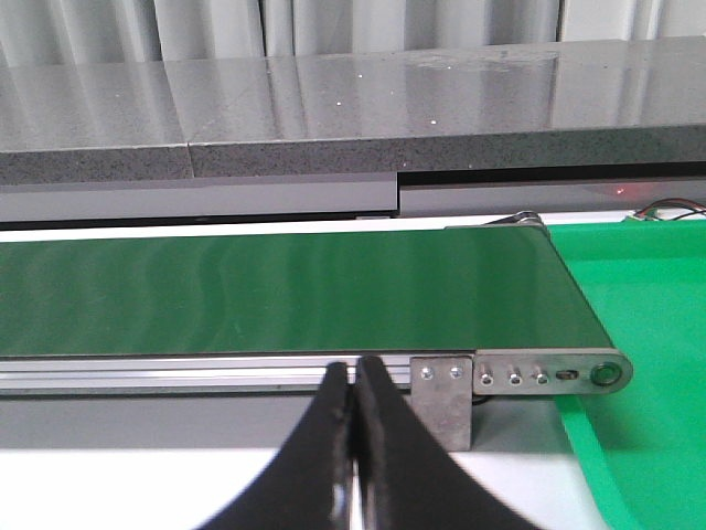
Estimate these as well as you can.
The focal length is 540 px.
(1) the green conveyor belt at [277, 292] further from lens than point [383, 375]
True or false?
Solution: true
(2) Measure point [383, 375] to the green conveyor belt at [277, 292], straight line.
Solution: roughly 261 mm
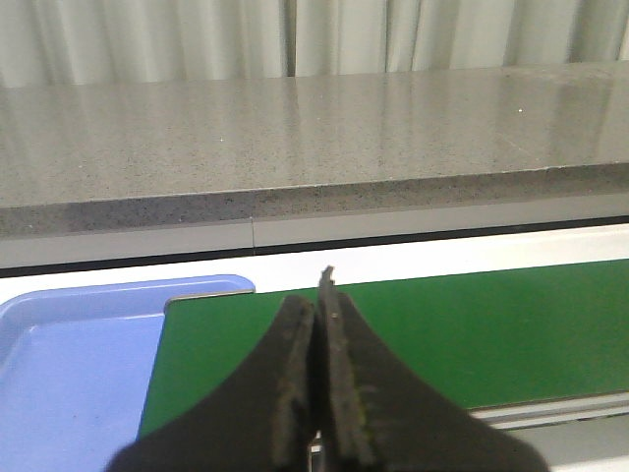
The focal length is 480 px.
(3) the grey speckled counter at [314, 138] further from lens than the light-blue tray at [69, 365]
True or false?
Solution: true
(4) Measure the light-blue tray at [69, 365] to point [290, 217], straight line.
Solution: roughly 284 mm
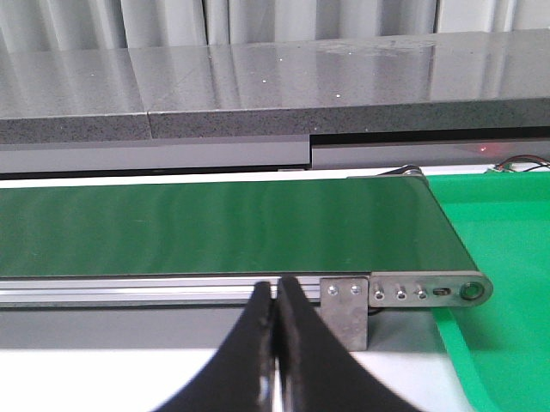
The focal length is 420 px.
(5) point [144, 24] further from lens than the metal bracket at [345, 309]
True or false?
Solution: true
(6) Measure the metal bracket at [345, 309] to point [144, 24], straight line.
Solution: roughly 1092 mm
